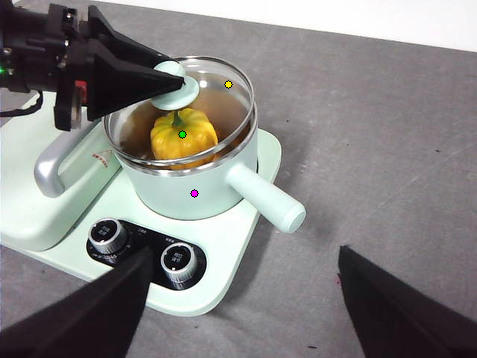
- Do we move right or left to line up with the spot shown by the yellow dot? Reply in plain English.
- From the hand's current position, the spot shown by the yellow dot is to the left.
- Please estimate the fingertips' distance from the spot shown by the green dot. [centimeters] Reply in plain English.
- Measured from the fingertips, the spot shown by the green dot is 28.2 cm away.
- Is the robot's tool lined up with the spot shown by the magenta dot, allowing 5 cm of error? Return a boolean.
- False
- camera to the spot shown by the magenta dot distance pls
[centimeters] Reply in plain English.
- From the lens, the spot shown by the magenta dot is about 33.5 cm away.
